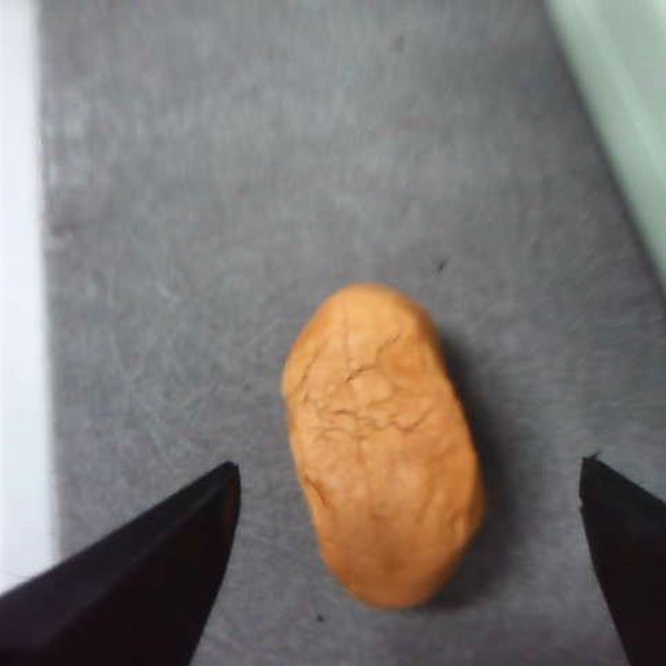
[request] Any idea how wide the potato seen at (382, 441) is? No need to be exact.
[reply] 5 cm
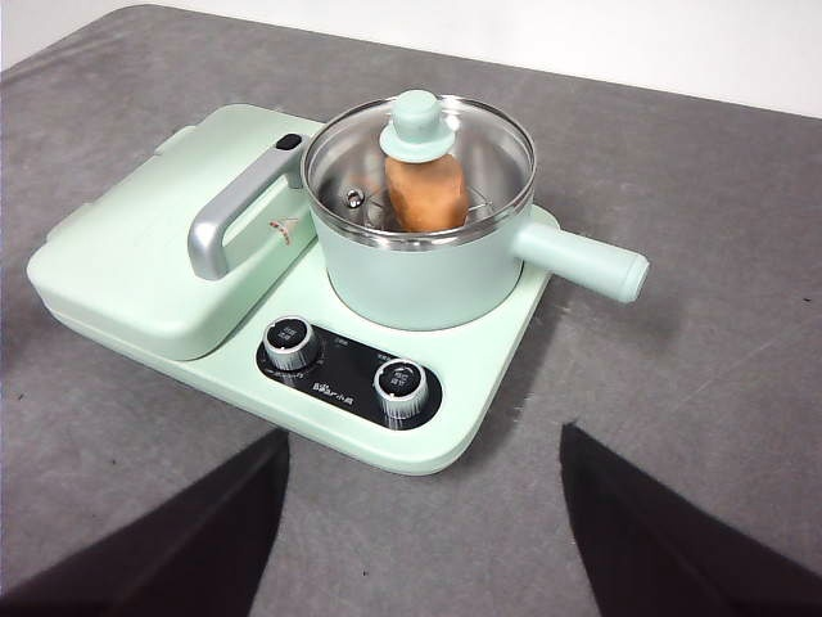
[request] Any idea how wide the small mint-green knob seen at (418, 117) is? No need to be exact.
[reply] 4 cm
